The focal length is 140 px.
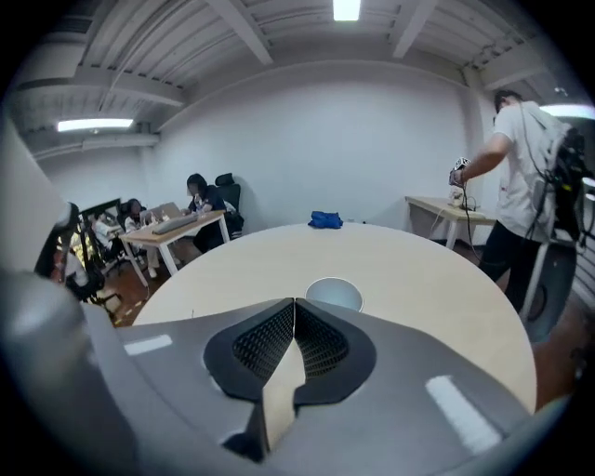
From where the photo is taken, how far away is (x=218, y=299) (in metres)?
0.255

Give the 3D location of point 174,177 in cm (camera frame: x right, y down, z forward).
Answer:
(-228.4, -104.5, 195.7)

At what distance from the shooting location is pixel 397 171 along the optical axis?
1.346 m

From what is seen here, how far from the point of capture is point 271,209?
1878 millimetres

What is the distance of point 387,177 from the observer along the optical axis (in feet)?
4.592

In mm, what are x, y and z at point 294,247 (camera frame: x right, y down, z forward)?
(-17, 45, 466)

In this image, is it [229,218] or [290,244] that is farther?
[229,218]

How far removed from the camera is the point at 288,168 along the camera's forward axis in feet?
5.314

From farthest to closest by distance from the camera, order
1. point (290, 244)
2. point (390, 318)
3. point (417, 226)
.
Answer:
point (417, 226) → point (290, 244) → point (390, 318)

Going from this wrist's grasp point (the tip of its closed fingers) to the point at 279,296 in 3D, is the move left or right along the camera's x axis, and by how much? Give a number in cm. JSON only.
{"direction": "left", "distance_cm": 3.3}

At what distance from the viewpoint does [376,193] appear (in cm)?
150.0

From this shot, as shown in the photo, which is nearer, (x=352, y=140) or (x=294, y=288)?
(x=294, y=288)

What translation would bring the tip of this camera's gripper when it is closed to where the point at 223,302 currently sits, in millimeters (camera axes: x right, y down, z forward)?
(-147, 86, 142)

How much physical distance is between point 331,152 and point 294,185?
0.592m

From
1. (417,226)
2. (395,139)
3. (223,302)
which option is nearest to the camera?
(223,302)

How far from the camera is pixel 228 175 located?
1744mm

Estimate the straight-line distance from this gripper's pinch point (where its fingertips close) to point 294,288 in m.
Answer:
0.191

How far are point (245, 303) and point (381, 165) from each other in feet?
5.843

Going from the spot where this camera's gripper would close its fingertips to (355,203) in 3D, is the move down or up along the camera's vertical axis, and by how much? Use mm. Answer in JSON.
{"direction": "up", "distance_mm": 428}

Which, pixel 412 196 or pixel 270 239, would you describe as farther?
pixel 412 196

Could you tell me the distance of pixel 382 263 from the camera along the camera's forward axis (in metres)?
0.343

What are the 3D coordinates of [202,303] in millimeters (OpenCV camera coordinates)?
(-203, 145, 242)

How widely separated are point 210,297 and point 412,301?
41.5 cm

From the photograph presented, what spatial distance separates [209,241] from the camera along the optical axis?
4.777 ft

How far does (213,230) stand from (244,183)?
0.783m

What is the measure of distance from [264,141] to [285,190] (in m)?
0.674

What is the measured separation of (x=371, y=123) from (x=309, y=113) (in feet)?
2.319
